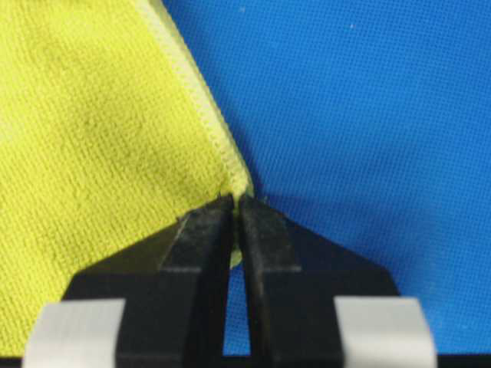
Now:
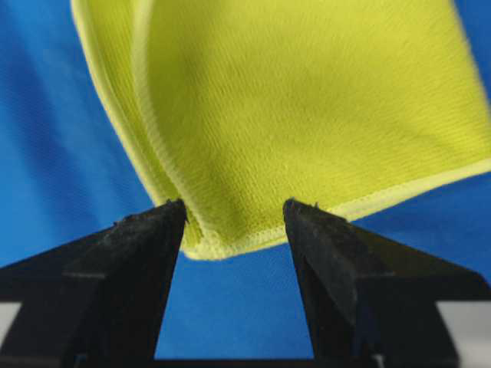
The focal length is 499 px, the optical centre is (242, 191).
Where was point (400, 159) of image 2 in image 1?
out of view
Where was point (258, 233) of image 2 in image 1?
out of view
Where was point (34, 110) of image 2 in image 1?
out of view
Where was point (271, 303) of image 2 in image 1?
out of view
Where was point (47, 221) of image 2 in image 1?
out of view
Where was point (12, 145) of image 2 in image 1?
out of view
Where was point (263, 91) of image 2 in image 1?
out of view
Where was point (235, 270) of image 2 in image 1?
out of view
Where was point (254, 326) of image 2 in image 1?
out of view
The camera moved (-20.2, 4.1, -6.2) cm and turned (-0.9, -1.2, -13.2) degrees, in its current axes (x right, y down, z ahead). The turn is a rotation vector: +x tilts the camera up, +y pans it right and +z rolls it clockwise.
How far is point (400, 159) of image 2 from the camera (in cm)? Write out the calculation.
Match in image 1: out of view, so can't triangulate
Estimated depth ≈ 21.0 cm
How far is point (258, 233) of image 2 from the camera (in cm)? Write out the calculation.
Match in image 1: out of view, so can't triangulate
Estimated depth ≈ 22.3 cm
